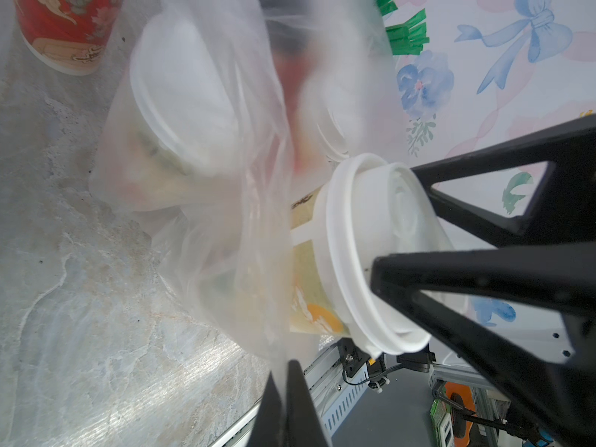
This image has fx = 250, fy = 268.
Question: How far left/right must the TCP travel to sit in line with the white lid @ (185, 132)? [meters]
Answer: left 0.052 meters

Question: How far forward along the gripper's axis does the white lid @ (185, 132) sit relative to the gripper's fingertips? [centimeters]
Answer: 6.8 centimeters

